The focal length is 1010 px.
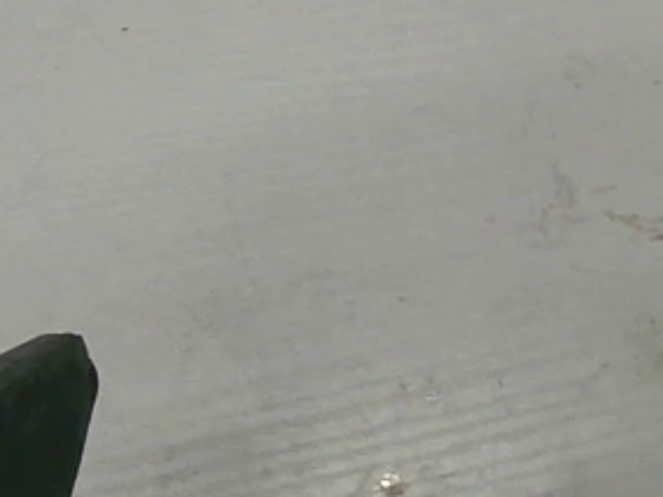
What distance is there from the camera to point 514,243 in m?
0.224

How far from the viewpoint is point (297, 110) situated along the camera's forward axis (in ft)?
0.781

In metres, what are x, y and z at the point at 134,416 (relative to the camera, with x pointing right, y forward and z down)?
(-0.041, 0.218, 0.035)

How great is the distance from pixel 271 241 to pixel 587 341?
0.073 meters

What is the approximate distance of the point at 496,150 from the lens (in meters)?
0.231

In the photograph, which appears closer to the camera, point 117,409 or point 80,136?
point 117,409

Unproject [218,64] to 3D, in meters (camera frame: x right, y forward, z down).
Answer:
(-0.026, 0.243, -0.044)

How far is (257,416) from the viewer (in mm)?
216

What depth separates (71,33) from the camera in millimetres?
249

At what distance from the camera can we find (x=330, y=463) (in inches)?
8.34

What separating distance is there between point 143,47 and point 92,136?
2.5 centimetres

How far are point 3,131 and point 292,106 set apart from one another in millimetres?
67

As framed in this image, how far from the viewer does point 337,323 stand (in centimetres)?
22.1

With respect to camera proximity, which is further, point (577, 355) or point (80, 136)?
point (80, 136)

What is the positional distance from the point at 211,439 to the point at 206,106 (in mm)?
78

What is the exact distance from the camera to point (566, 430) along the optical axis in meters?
0.210

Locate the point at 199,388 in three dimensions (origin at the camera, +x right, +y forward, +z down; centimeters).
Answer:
(-2.8, 21.9, 3.0)

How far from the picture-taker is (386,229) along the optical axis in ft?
0.746

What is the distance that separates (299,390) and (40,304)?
6.0 centimetres

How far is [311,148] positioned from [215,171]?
0.022 meters
